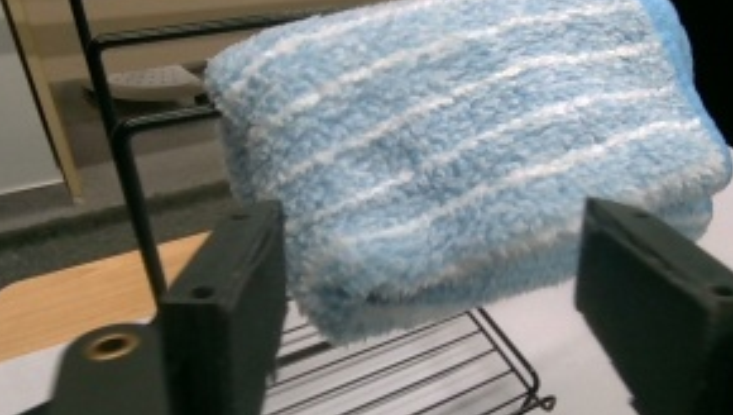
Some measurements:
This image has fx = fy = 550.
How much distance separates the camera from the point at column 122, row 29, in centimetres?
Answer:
~127.6 centimetres
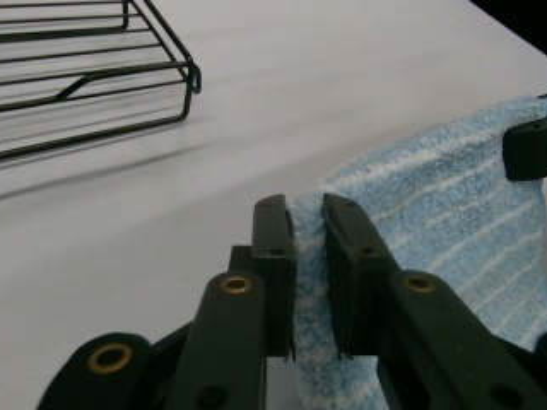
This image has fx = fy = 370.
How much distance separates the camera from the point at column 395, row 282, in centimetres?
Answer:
~7.1 centimetres
